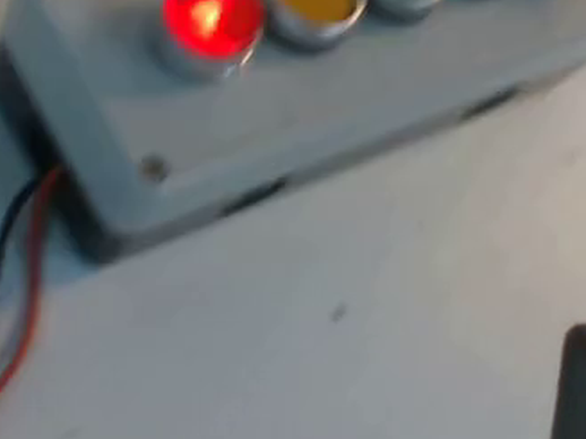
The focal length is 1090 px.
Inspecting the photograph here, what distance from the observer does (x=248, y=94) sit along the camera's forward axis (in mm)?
286

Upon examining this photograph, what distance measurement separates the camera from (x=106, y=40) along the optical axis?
0.916 feet

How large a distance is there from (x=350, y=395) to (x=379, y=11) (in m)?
0.119

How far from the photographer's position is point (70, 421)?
0.312 m

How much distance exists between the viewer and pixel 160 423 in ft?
1.053

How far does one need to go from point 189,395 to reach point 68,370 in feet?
0.120

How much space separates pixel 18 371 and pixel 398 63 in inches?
5.53

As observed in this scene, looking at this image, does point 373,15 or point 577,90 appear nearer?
point 373,15

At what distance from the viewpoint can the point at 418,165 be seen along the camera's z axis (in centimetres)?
39.4

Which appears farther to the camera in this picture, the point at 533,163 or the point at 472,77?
the point at 533,163

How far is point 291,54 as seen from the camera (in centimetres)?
29.6

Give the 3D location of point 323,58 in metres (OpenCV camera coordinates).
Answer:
(0.008, -0.045, 0.299)

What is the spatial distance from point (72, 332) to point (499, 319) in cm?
14.5

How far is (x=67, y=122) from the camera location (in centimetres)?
28.9

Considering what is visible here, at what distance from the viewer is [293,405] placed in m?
0.337

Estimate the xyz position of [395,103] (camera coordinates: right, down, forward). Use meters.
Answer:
(0.029, -0.033, 0.306)

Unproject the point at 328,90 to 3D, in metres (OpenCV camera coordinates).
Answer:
(0.010, -0.035, 0.297)

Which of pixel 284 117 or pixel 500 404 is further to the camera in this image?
pixel 500 404

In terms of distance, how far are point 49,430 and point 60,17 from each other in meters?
0.117

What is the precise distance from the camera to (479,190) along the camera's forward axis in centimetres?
39.9

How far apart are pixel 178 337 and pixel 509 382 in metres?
0.112
